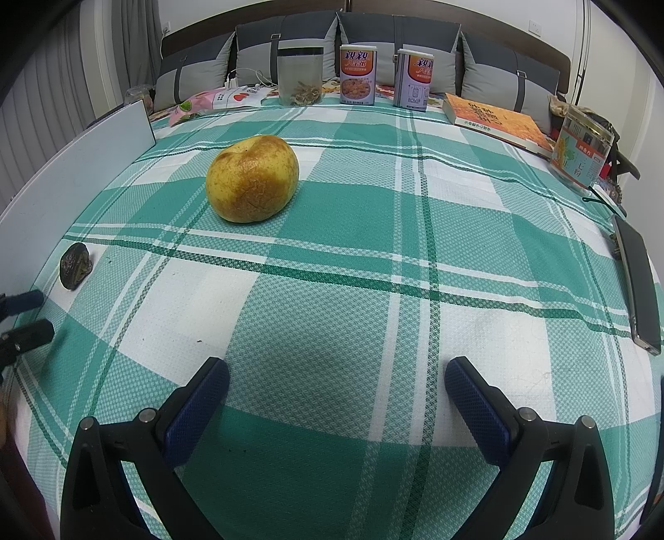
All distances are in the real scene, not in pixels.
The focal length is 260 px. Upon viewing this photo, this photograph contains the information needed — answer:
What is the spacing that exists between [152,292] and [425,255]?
0.18 m

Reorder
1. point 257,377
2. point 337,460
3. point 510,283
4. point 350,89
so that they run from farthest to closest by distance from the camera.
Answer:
1. point 350,89
2. point 510,283
3. point 257,377
4. point 337,460

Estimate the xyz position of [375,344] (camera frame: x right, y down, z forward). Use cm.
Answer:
(1.9, 2.8, 11.8)

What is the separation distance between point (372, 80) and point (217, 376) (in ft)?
1.55

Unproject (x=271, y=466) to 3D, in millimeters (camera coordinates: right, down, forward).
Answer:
(-26, 74, 84)

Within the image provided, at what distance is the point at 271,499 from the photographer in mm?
74

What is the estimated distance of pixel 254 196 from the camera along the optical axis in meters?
0.15

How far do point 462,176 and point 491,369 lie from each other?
0.19 m

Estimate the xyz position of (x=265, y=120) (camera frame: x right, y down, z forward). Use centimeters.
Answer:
(-10.9, -25.4, 32.3)

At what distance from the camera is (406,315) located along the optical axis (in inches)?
4.98

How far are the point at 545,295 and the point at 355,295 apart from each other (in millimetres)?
133

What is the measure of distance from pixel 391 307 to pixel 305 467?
87 millimetres

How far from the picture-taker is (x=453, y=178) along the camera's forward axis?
21.2 centimetres

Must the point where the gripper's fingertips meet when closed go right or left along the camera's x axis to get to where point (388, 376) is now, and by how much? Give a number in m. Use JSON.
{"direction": "right", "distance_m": 0.022}

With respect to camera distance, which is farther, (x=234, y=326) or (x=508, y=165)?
(x=508, y=165)

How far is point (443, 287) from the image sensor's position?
0.14 meters

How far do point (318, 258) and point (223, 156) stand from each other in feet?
0.30

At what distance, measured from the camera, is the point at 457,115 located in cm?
31.4

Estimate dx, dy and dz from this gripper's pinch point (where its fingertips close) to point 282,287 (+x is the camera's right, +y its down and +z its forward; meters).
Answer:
(-0.030, -0.035, 0.008)

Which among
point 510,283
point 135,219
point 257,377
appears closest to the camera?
point 257,377

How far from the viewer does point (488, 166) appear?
23.8cm

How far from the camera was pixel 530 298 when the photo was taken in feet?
0.43

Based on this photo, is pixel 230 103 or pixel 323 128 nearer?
pixel 323 128

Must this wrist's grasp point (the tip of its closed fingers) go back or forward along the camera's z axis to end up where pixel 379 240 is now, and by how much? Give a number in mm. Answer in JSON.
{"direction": "forward", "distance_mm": 30}

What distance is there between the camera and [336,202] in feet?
0.60

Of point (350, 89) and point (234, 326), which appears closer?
point (234, 326)

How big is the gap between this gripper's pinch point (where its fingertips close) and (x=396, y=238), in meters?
0.08
